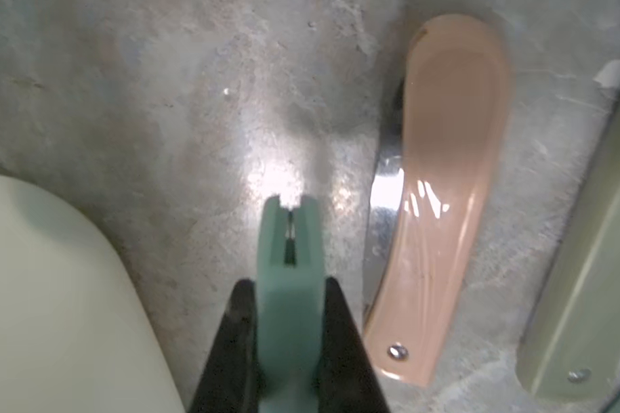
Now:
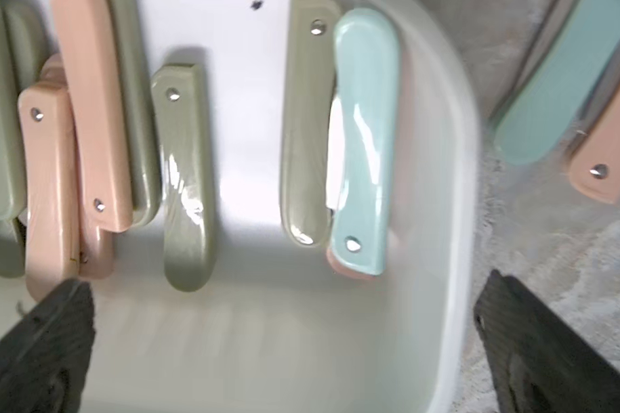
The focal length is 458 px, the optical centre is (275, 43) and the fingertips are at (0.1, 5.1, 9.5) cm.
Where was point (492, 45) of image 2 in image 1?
[227, 211]
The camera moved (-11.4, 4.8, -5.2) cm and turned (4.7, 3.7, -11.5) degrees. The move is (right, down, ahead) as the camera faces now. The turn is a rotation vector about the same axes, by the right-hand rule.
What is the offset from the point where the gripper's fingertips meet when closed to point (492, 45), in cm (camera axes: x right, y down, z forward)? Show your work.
Match in image 1: (227, 211)
Lens distortion: small
With the camera's turn undone = (227, 211) rotated by (-4.7, -3.7, 11.5) degrees = (157, 240)
Parallax in x = 157 − 492 = -335 px
Pixels from centre = 157 − 275 = -118 px
Depth = (focal length × move right − pixels from centre × move ahead) ÷ parallax = (458 × (-11.4) − (-118) × (-5.2)) ÷ (-335) = (-5221.2 − 613.6) ÷ (-335) = -5834.8 ÷ (-335) = 17.4 cm
Right of the camera = (x − centre x) × depth ÷ focal length = (492 − 275) × 17.4 ÷ 458 = 8.2 cm
Down from the camera = (y − centre y) × depth ÷ focal length = (45 − 43) × 17.4 ÷ 458 = 0.1 cm
From the fingertips = (right, down, depth) − fingertips = (8.2, 0.1, 17.4) − (0.1, 5.1, 9.5) = (8.1, -5.0, 7.9) cm
If I closed now, would that point be between the fingertips? no
